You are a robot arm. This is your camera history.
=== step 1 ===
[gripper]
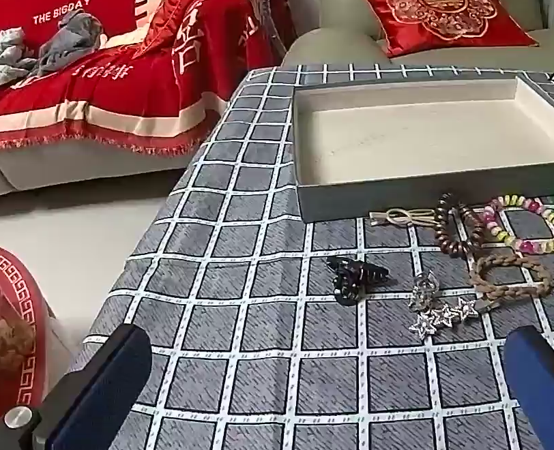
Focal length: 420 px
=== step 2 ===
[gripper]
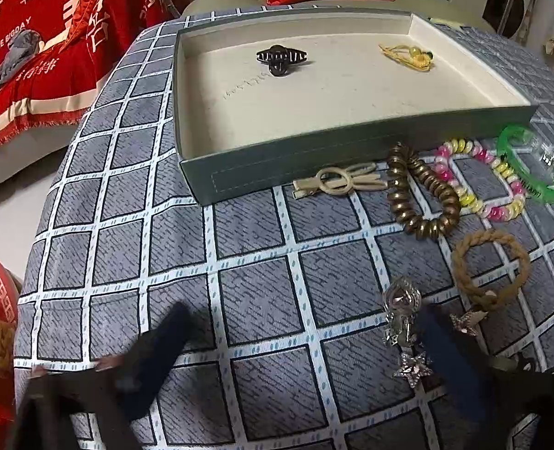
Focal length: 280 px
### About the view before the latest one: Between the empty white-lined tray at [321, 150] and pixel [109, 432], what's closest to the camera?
Pixel [109, 432].

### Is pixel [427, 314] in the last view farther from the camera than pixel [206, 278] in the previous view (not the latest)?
No.

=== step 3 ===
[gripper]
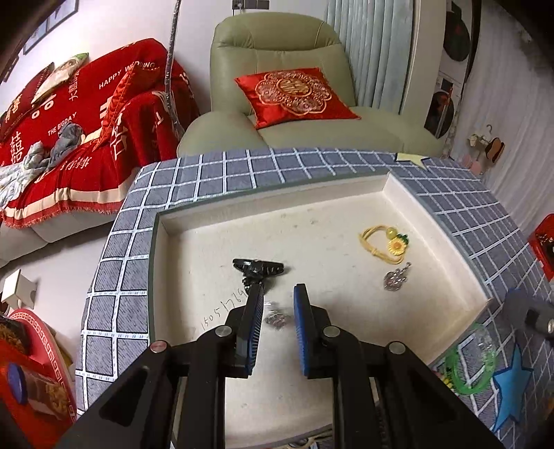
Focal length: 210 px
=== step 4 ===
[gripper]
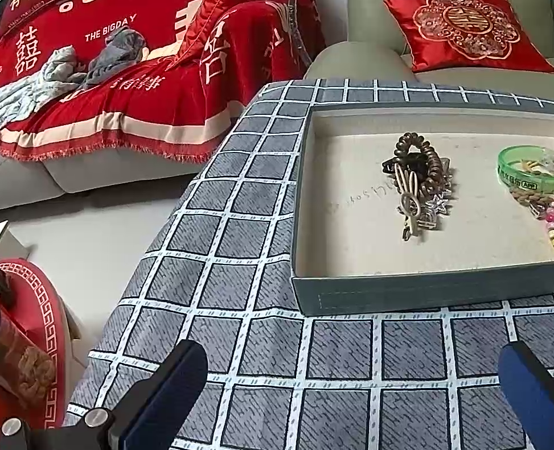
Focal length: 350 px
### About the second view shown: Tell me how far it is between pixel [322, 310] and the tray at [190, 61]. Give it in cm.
25.8 centimetres.

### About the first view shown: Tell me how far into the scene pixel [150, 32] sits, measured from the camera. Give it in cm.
113.1 centimetres.

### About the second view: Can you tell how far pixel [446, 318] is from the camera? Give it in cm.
9.1 centimetres.

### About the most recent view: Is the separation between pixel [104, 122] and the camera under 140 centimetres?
Yes.

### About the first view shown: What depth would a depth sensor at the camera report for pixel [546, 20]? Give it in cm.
116.5 centimetres.

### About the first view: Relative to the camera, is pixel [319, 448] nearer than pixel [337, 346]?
Yes.

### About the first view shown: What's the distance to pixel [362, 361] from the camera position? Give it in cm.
23.0 centimetres.

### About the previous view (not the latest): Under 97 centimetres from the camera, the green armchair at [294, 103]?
Yes.

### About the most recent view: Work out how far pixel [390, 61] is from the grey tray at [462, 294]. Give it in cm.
71.9 centimetres.

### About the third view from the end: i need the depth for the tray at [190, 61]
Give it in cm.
24.2 centimetres.

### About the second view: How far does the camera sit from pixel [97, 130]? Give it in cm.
19.4 centimetres.

